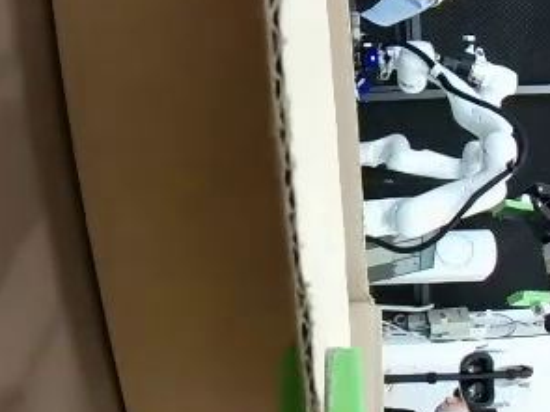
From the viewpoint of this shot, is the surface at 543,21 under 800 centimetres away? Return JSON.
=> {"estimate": true}
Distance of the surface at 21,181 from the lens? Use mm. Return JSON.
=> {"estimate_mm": 205}
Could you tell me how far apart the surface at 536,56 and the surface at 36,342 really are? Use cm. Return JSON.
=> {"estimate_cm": 468.6}
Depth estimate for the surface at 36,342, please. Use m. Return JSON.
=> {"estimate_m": 0.208}
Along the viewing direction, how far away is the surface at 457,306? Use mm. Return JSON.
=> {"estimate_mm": 5081}
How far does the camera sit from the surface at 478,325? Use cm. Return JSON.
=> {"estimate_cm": 498.8}
